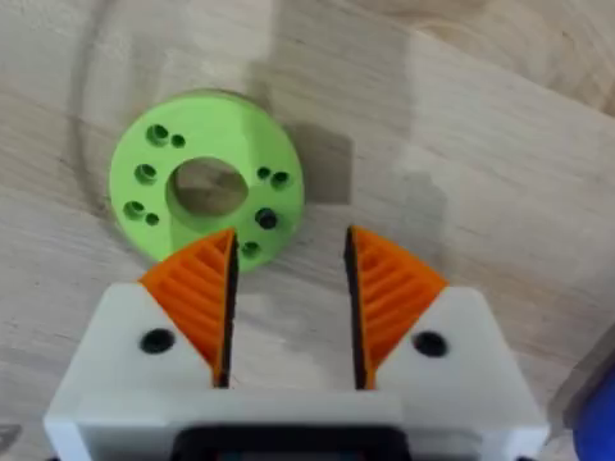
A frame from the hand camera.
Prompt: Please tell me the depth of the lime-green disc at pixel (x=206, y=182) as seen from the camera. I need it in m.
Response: 0.226

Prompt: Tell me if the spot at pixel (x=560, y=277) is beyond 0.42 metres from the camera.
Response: Nope

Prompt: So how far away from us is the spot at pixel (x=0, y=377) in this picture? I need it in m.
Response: 0.272

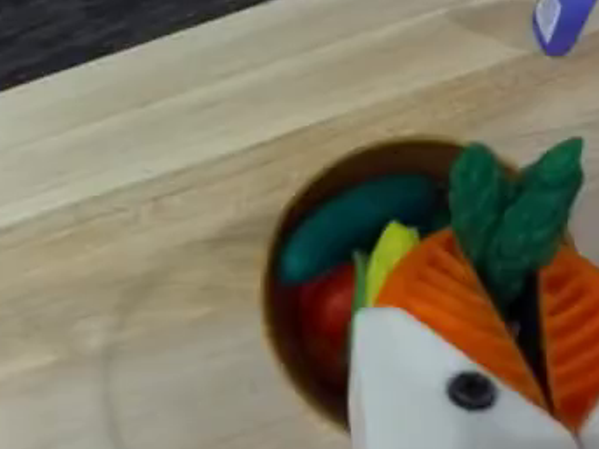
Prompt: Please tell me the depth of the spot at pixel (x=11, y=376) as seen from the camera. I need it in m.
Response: 0.407

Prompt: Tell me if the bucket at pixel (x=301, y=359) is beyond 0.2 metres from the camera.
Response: Yep

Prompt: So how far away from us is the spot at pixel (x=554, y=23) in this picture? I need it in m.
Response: 0.376

